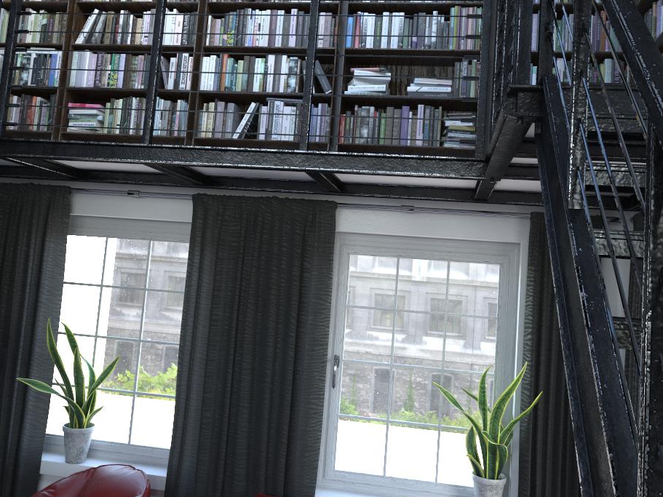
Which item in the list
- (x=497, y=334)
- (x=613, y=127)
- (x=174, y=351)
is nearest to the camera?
(x=613, y=127)

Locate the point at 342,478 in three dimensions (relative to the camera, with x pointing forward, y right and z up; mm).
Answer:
(4087, 69, -1422)

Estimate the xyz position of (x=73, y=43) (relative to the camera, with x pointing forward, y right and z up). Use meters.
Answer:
(4.15, -1.68, 1.33)

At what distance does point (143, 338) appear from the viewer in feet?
14.4

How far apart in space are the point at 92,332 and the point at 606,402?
4048 millimetres

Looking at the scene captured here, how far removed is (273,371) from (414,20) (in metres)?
2.28

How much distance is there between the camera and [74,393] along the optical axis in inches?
175

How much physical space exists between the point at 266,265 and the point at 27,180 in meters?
1.83

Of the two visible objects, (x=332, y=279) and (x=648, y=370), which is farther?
(x=332, y=279)

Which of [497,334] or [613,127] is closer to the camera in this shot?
[613,127]

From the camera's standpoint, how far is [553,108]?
1637 mm

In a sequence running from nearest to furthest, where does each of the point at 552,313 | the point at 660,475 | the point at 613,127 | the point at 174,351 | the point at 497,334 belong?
the point at 660,475
the point at 613,127
the point at 552,313
the point at 497,334
the point at 174,351

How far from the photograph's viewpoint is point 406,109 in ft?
12.3

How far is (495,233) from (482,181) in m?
0.81

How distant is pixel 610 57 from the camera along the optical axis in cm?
361

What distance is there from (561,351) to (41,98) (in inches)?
142

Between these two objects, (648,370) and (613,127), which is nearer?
(648,370)

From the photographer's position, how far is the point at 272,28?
12.9 ft

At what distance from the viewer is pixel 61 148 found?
339 centimetres

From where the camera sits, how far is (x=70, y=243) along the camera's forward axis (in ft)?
14.8

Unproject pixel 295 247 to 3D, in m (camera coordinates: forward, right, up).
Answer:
(3.97, -0.22, 0.01)

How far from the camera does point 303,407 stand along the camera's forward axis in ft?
12.8

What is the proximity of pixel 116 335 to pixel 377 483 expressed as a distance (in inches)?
77.7
